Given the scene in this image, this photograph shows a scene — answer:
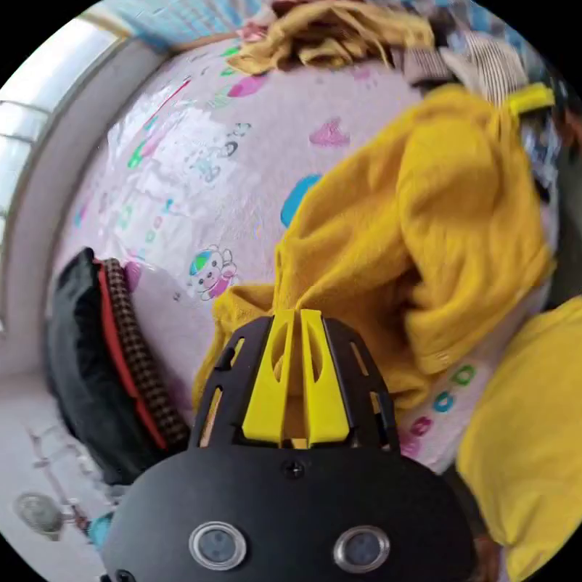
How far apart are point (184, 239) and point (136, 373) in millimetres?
354

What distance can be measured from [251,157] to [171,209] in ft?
0.837

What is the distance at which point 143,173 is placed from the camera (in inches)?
22.13

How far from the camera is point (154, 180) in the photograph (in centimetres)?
53.2

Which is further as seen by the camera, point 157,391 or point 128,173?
point 128,173

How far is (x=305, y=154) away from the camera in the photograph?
394 millimetres

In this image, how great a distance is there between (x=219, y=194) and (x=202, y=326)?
310 millimetres

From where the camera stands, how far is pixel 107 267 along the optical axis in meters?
0.470

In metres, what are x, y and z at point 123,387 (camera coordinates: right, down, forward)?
(-0.356, 0.191, 0.309)

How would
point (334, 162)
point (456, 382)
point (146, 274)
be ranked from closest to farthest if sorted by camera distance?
point (456, 382), point (334, 162), point (146, 274)

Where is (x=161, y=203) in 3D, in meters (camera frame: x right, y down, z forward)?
(-0.374, -0.267, 0.505)

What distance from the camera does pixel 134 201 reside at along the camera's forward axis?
1.823 ft

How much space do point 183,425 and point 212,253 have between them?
0.429 meters

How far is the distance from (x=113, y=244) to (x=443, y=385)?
1.027 m

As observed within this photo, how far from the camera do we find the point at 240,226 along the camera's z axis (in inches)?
16.45

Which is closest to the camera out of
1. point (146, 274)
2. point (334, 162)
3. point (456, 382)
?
point (456, 382)

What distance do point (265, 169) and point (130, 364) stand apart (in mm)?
563

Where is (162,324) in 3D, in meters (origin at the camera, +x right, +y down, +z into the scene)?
(-0.326, 0.076, 0.455)

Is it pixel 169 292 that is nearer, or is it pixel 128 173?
pixel 169 292

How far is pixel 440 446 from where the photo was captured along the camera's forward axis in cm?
26.3

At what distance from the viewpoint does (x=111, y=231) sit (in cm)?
58.9

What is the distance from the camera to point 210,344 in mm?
410
